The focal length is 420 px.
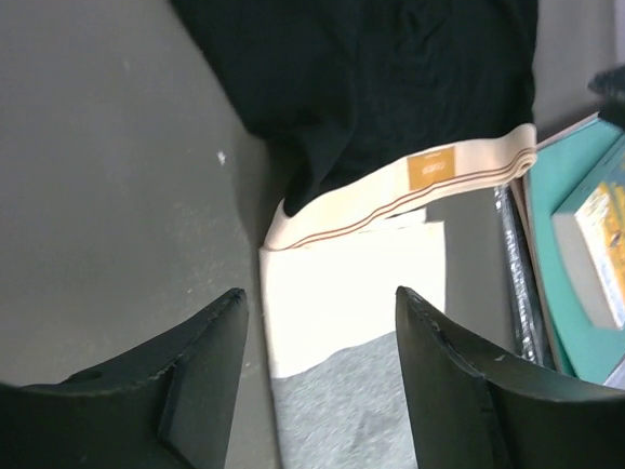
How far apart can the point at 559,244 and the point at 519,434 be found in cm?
39.2

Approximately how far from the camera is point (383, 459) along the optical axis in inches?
12.16

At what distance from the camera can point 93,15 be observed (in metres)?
0.18

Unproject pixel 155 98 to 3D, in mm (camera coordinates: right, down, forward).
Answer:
(-73, -63, 197)

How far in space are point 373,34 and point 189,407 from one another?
0.811 feet

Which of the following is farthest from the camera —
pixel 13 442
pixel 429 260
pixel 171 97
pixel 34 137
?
pixel 429 260

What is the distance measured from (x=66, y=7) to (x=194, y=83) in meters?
0.06

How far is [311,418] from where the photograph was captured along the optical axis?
0.872ft

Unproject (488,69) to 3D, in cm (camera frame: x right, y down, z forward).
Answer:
(14.2, -13.3, 34.1)

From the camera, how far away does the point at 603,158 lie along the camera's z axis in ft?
1.42

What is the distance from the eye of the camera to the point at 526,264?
0.38m

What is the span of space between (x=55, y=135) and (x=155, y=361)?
0.446ft

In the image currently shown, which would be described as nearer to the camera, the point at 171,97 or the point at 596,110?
the point at 171,97

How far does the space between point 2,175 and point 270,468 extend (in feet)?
0.68

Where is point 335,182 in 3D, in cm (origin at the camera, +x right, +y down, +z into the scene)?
(1.3, -2.9, 23.9)

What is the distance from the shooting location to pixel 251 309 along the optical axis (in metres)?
0.23

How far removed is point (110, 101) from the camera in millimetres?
187

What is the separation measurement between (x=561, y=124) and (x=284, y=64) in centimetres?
33.1

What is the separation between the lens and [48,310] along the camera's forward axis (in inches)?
7.01

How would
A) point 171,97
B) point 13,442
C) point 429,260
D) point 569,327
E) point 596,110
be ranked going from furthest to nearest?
point 596,110, point 569,327, point 429,260, point 171,97, point 13,442

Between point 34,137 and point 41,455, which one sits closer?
point 41,455

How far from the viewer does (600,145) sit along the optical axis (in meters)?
0.43

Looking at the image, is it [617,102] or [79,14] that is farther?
[617,102]
